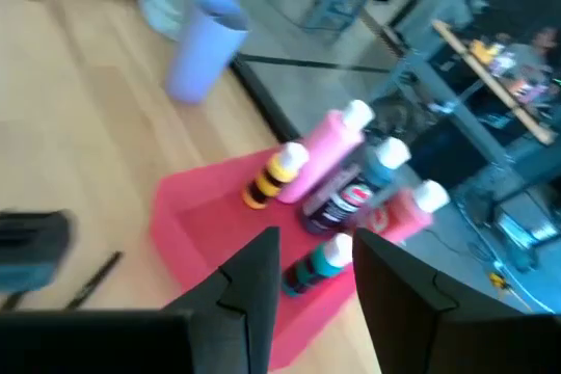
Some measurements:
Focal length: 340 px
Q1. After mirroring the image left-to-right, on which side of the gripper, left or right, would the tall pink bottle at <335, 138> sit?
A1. left

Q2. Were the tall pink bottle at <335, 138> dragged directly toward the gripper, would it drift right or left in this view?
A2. left

